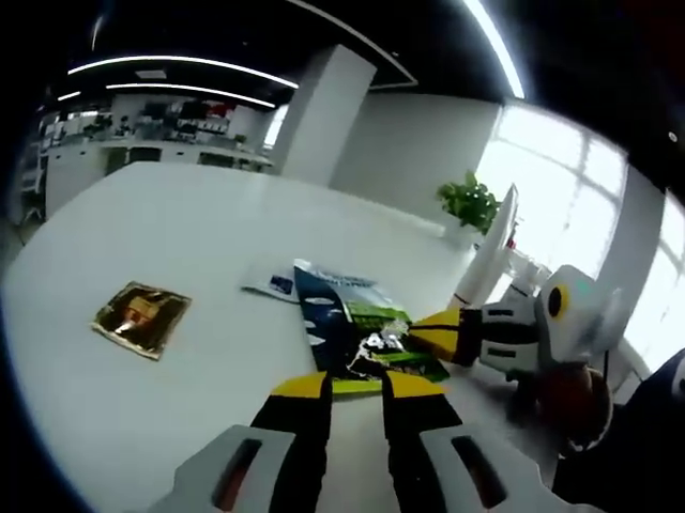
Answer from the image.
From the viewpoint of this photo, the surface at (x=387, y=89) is 289 centimeters away.
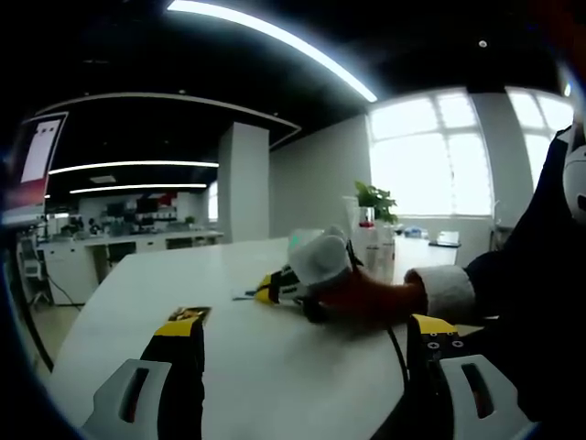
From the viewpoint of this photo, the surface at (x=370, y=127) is 259 centimeters away.
